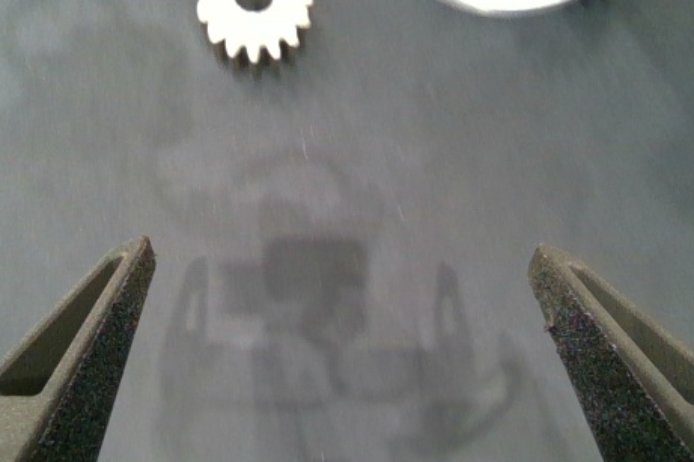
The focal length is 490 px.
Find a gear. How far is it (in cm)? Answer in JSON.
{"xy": [252, 27], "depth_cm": 17.8}
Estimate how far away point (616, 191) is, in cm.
21.8
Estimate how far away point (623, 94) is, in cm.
21.6
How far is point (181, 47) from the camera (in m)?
0.200
